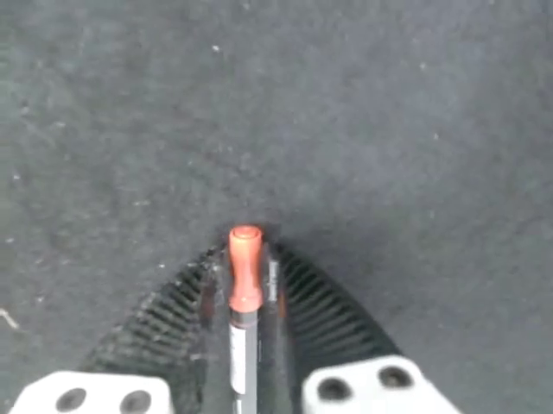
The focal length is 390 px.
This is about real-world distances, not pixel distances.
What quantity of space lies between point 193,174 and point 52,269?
0.054m

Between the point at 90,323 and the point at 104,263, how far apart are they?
25 millimetres

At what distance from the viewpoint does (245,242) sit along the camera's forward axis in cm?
11.5

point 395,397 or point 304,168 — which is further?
point 304,168

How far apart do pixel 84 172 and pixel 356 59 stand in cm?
7.8

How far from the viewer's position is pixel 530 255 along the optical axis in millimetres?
127

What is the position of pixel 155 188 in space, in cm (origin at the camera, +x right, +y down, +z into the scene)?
(-3.3, -0.3, 11.1)

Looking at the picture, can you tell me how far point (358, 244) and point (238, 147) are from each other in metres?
0.048

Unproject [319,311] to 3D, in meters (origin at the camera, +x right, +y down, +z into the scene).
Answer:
(0.012, 0.028, 0.098)

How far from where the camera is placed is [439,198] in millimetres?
117

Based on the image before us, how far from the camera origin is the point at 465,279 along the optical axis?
0.129m

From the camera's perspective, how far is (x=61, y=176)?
10.8 centimetres

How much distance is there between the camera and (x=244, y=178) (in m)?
0.111

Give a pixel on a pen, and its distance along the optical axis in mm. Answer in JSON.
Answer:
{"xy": [246, 289], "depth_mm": 120}

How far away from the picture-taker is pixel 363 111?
4.13 inches

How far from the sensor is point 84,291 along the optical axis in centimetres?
12.5
